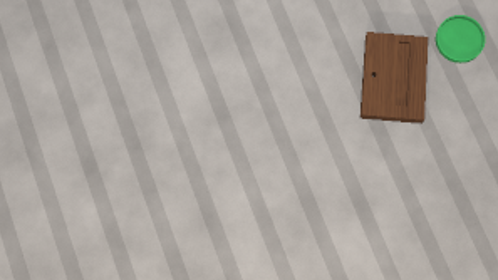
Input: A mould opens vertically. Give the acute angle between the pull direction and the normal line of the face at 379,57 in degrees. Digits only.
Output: 0
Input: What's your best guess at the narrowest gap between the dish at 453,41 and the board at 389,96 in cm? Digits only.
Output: 1.2
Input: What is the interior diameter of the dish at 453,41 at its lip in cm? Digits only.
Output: 5.3
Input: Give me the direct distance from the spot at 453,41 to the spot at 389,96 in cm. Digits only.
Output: 10.8
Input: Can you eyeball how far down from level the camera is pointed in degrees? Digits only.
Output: 79
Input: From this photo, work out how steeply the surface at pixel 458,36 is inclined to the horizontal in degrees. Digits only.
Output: 0
